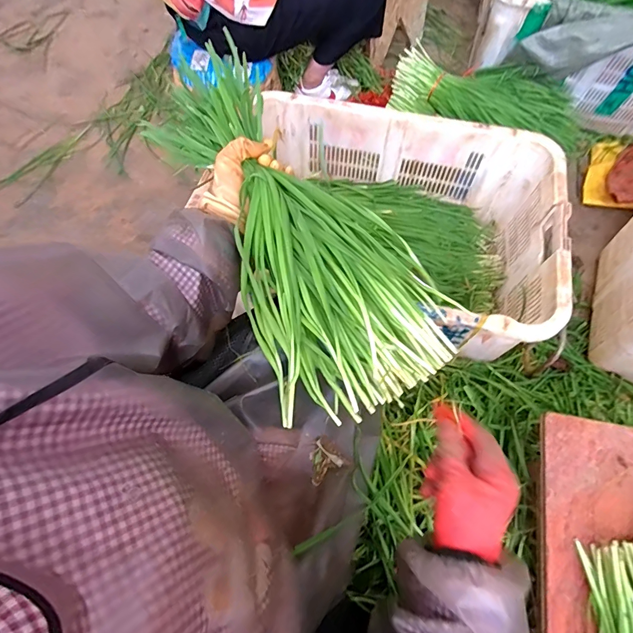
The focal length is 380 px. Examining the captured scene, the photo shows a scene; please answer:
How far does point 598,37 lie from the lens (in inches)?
37.01

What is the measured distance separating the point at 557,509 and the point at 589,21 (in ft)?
3.748

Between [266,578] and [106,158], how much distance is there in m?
1.322

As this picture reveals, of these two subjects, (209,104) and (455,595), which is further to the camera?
(209,104)

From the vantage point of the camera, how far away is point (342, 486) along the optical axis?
47.6cm

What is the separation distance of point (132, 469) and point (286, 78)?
51.67 inches

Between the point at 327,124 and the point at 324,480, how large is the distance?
0.741 m

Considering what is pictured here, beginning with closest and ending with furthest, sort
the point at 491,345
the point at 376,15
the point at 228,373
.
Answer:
the point at 228,373
the point at 491,345
the point at 376,15

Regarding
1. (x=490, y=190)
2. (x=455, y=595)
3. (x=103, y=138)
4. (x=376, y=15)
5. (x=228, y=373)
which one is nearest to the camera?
(x=455, y=595)

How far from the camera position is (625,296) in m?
0.847

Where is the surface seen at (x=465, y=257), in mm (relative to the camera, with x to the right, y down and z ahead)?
(349, -137, 885)

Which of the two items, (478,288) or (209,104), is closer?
(209,104)

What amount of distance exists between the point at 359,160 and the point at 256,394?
0.697 meters

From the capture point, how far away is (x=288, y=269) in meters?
0.415

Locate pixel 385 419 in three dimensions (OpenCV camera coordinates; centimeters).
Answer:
(11.2, 16.7, 61.5)

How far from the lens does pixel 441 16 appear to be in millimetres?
1489

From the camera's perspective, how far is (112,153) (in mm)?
1225

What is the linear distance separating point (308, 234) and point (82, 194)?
108.3cm

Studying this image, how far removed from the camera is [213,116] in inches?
18.34

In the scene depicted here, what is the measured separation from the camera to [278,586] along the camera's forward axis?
0.331 metres

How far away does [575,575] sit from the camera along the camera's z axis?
0.454m

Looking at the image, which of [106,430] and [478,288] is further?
[478,288]

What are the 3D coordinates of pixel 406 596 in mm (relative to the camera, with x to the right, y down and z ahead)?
(77, 237, 321)
